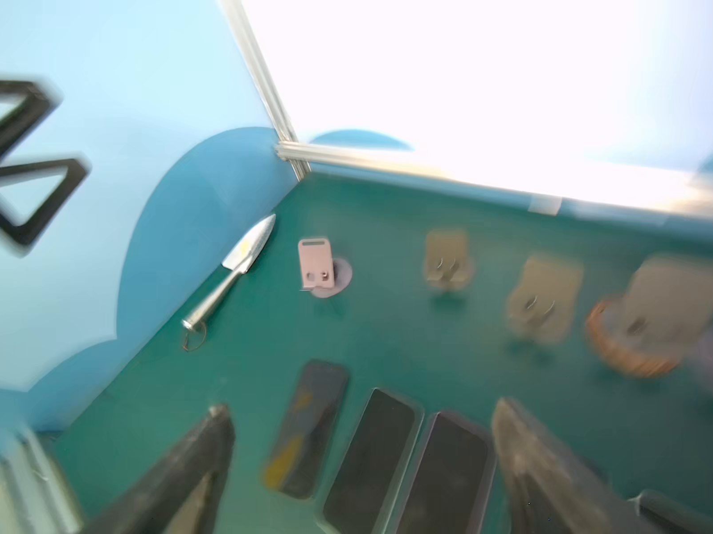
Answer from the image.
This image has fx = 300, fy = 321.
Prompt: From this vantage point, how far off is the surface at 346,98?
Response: Around 62.2 centimetres.

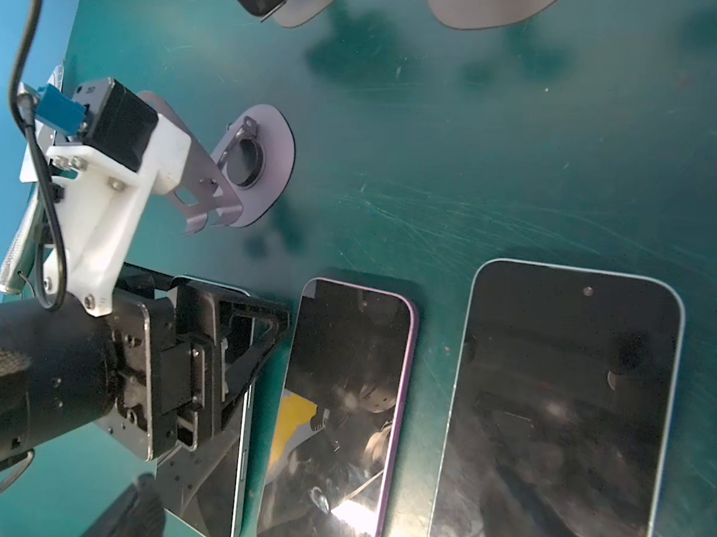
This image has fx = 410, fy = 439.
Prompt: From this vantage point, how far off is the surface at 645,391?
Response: Around 15.5 centimetres.

